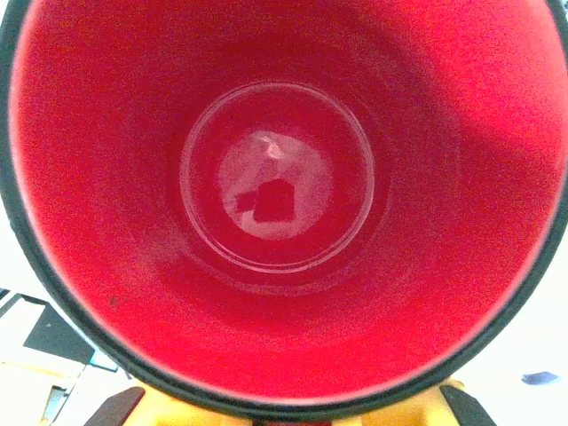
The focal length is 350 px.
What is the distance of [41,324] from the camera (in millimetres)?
463

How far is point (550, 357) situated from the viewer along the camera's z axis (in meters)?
0.397

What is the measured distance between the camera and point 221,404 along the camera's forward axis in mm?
57

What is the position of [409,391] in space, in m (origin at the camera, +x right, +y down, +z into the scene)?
(0.020, 0.029, 0.056)

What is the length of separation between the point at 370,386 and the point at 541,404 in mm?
467

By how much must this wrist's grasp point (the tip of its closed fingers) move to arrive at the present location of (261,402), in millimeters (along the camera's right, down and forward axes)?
(-4, -5, -37)

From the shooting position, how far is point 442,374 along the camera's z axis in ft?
0.184

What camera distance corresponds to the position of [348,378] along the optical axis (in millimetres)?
61

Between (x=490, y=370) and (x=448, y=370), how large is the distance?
0.503 metres

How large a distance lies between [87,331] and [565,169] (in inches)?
3.13

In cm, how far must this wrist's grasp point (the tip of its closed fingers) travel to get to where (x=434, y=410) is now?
4.4

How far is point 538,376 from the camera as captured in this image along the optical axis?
401 mm

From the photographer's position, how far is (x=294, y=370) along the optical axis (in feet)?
0.212

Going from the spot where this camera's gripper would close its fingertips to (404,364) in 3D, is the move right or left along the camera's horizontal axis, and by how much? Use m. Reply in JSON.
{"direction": "right", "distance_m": 0.020}

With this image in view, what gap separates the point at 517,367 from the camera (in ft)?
1.396

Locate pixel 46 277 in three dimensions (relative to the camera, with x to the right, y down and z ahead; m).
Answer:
(-0.037, 0.009, 0.054)

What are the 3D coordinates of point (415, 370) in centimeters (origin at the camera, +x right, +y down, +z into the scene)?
(2.2, 2.5, 5.7)

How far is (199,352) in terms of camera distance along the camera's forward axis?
0.062 metres

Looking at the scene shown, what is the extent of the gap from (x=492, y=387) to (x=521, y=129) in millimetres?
505

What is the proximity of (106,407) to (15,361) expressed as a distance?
20.83 inches

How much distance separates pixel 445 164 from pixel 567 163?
0.097 feet
